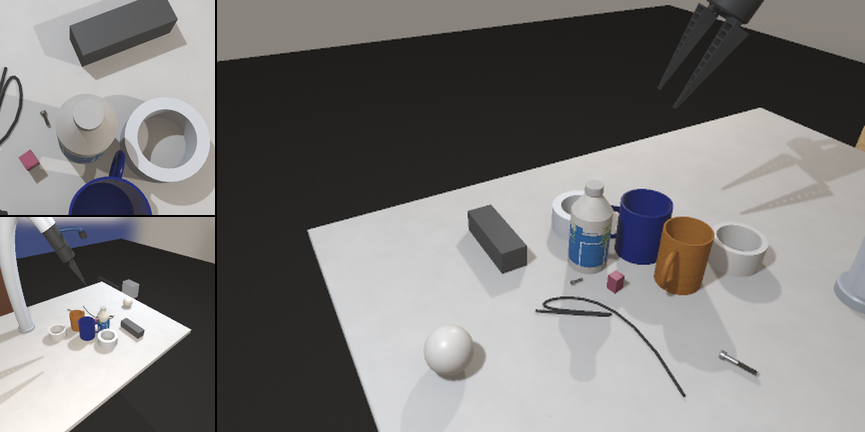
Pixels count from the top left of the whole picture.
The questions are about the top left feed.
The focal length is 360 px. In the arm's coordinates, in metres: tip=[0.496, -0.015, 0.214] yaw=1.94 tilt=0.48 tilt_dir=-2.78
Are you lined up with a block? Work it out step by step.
Block: at (29, 160)
Spot straight below the gripper: (70, 205)
Error right in the picture ≈ -0.054 m
Error up in the picture ≈ 0.054 m
Picture right, in the arm's axes = (cos(yaw), sin(yaw)) = (cos(1.94), sin(1.94)) = (-0.361, 0.933)
Picture up, in the arm's axes = (-sin(yaw), cos(yaw)) = (-0.933, -0.361)
Move = error right * picture right + error up * picture up = -0.054 * (-0.361, 0.933) + 0.054 * (-0.933, -0.361) = (-0.031, -0.070) m
New position = tip + move = (0.496, -0.015) + (-0.031, -0.070) = (0.465, -0.085) m
Length of the move = sqrt((-0.031)^2 + (-0.070)^2) = 0.077 m
Lined up (within 0.02 m)? 0.077 >= 0.02, so no
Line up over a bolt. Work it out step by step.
Bolt: at (45, 117)
Spot straight below the gripper: (70, 205)
Error right in the picture ≈ -0.038 m
Error up in the picture ≈ 0.116 m
Picture right, in the arm's axes = (cos(yaw), sin(yaw)) = (cos(1.94), sin(1.94)) = (-0.361, 0.933)
Picture up, in the arm's axes = (-sin(yaw), cos(yaw)) = (-0.933, -0.361)
Move = error right * picture right + error up * picture up = -0.038 * (-0.361, 0.933) + 0.116 * (-0.933, -0.361) = (-0.095, -0.077) m
New position = tip + move = (0.496, -0.015) + (-0.095, -0.077) = (0.401, -0.092) m
Length of the move = sqrt((-0.095)^2 + (-0.077)^2) = 0.122 m
Lined up before the move (within 0.02 m)? 0.122 >= 0.02, so no
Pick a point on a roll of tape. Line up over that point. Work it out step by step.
Roll of tape: at (187, 128)
Spot straight below the gripper: (70, 205)
Error right in the picture ≈ 0.155 m
Error up in the picture ≈ 0.100 m
Picture right, in the arm's axes = (cos(yaw), sin(yaw)) = (cos(1.94), sin(1.94)) = (-0.361, 0.933)
Picture up, in the arm's axes = (-sin(yaw), cos(yaw)) = (-0.933, -0.361)
Move = error right * picture right + error up * picture up = 0.155 * (-0.361, 0.933) + 0.100 * (-0.933, -0.361) = (-0.149, 0.109) m
New position = tip + move = (0.496, -0.015) + (-0.149, 0.109) = (0.347, 0.094) m
Length of the move = sqrt((-0.149)^2 + 0.109^2) = 0.185 m
Lined up before the move (within 0.02 m)? 0.185 >= 0.02, so no
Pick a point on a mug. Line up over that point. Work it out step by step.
Mug: at (110, 194)
Spot straight below the gripper: (70, 205)
Error right in the picture ≈ 0.053 m
Error up in the picture ≈ 0.013 m
Picture right, in the arm's axes = (cos(yaw), sin(yaw)) = (cos(1.94), sin(1.94)) = (-0.361, 0.933)
Picture up, in the arm's axes = (-sin(yaw), cos(yaw)) = (-0.933, -0.361)
Move = error right * picture right + error up * picture up = 0.053 * (-0.361, 0.933) + 0.013 * (-0.933, -0.361) = (-0.031, 0.045) m
New position = tip + move = (0.496, -0.015) + (-0.031, 0.045) = (0.465, 0.030) m
Length of the move = sqrt((-0.031)^2 + 0.045^2) = 0.055 m
Lined up before the move (within 0.02 m)? 0.055 >= 0.02, so no
